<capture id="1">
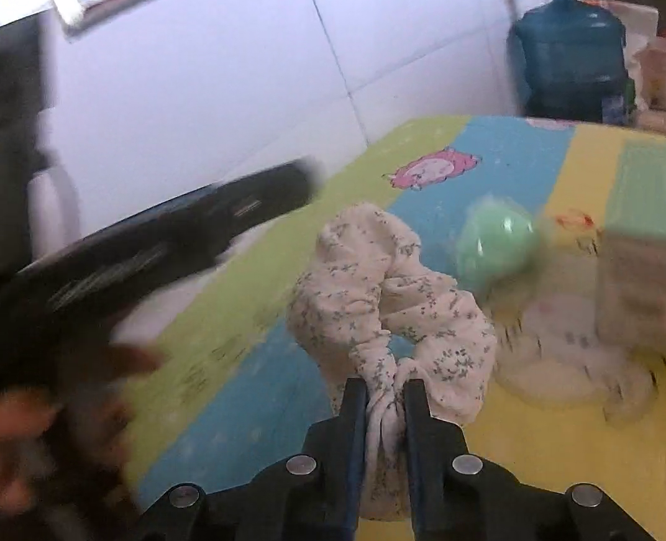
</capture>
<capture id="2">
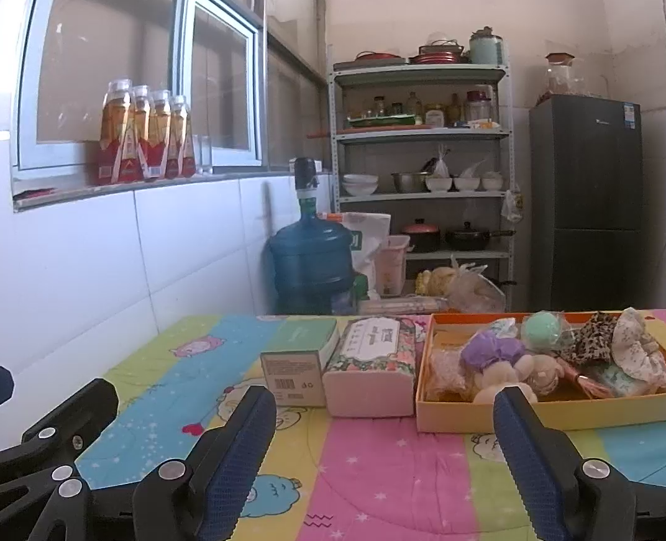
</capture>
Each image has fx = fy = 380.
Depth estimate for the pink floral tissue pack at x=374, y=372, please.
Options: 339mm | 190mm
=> 339mm
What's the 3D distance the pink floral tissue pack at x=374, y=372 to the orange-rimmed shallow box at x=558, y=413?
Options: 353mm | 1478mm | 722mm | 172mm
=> 172mm
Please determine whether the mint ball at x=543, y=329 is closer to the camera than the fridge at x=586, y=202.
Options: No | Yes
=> Yes
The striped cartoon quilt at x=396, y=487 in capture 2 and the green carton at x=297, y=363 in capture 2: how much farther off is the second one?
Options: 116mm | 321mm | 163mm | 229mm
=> 116mm
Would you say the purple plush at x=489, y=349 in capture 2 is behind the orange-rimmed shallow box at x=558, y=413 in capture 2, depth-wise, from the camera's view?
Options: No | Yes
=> Yes
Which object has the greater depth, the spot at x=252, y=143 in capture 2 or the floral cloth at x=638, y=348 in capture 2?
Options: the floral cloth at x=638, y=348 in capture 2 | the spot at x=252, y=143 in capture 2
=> the spot at x=252, y=143 in capture 2
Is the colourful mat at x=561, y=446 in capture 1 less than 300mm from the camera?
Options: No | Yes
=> Yes
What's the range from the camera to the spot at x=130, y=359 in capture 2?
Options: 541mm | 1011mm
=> 541mm
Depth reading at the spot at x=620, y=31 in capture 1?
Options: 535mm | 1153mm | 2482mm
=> 535mm
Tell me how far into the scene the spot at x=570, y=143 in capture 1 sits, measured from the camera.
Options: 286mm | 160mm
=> 286mm
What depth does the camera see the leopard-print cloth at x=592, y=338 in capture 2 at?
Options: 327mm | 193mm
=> 327mm
